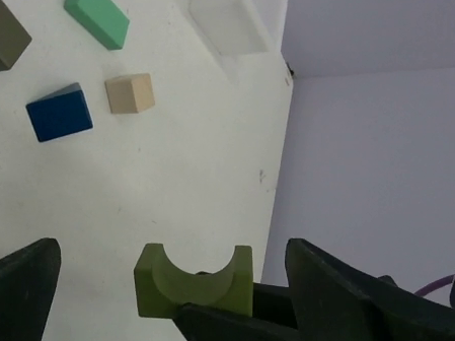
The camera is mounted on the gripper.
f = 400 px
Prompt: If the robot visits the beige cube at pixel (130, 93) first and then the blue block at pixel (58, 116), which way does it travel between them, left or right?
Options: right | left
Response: left

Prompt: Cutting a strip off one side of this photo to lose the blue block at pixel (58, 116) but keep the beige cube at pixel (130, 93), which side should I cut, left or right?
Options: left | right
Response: left

